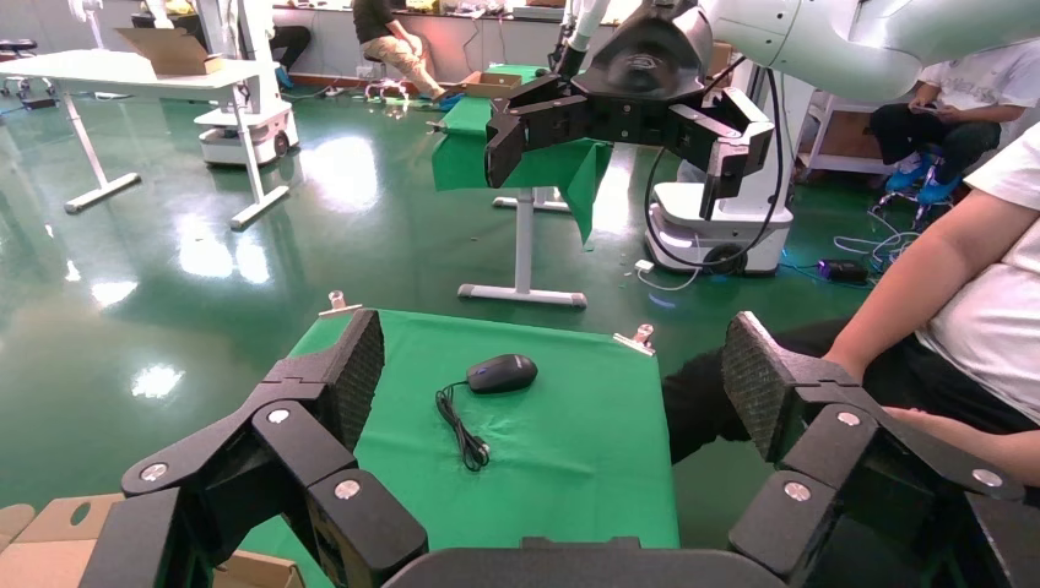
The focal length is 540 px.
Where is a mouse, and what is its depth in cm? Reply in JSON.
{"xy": [503, 374], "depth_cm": 77.2}
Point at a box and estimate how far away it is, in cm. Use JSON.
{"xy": [171, 48], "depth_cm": 235.0}
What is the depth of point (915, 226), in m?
2.800
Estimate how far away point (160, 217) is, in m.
2.561
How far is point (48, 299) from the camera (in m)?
1.972
